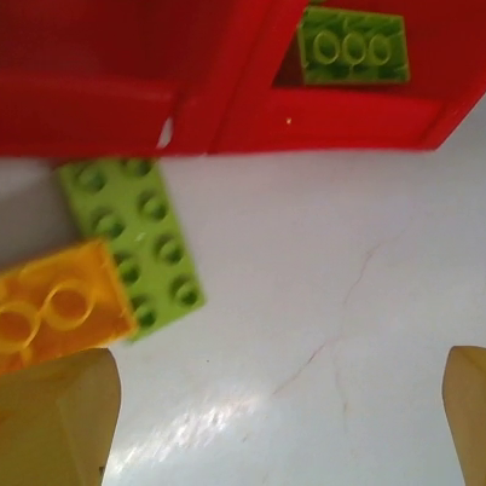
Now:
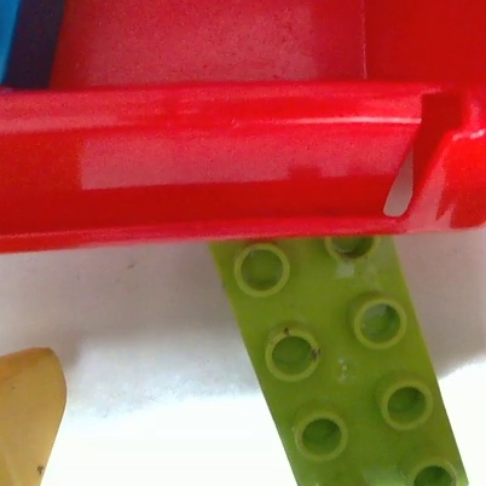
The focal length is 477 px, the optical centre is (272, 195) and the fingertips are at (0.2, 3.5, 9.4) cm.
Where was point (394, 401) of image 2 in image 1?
[166, 253]
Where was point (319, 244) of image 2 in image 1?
[121, 168]
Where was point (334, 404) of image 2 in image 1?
[134, 255]
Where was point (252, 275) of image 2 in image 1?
[85, 183]
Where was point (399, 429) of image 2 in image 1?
[169, 268]
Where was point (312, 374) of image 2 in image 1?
[122, 237]
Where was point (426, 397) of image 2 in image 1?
[182, 250]
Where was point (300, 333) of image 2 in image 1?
[114, 214]
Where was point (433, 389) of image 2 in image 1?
[185, 246]
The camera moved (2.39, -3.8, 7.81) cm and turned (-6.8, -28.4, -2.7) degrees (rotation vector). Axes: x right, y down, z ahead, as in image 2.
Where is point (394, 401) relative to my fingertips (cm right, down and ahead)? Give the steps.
Same point in image 1: (166, 253)
Lens distortion: small
With the camera's turn undone = (166, 253) rotated by (6.8, 28.4, 2.7) degrees = (406, 196)
Parallax in y = 196 - 401 = -205 px
Pixels from centre = 196 - 195 = 1 px
Depth = (focal length · move down - pixels from centre · move ahead) / parallax = (477 · (-3.8) - 1 · 7.81) / (-205) = (-1812.6 - 7.81) / (-205) = -1820.41 / (-205) = 8.9 cm
Right of the camera = (x - centre x) · depth / focal length = (394 - 272) · 8.9 / 477 = 2.3 cm
Down from the camera = (y - centre y) · depth / focal length = (401 - 195) · 8.9 / 477 = 3.8 cm
Offset = (right, down, depth) - fingertips = (2.3, 3.8, 8.9) - (0.2, 3.5, 9.4) = (2.1, 0.3, -0.5) cm
Between the fingers? maybe
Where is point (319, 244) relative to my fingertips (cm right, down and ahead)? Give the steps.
Same point in image 1: (121, 168)
Lens distortion: small
With the camera's turn undone = (121, 168) rotated by (6.8, 28.4, 2.7) degrees = (366, 110)
Parallax in y = 110 - 244 = -134 px
Pixels from centre = 110 - 195 = -85 px
Depth = (focal length · move down - pixels from centre · move ahead) / parallax = (477 · (-3.8) - (-85) · 7.81) / (-134) = (-1812.6 - (-663.85)) / (-134) = -1148.75 / (-134) = 8.6 cm
Right of the camera = (x - centre x) · depth / focal length = (319 - 272) · 8.6 / 477 = 0.8 cm
Down from the camera = (y - centre y) · depth / focal length = (244 - 195) · 8.6 / 477 = 0.9 cm
Offset = (right, down, depth) - fingertips = (0.8, 0.9, 8.6) - (0.2, 3.5, 9.4) = (0.6, -2.6, -0.8) cm
Between the fingers? no
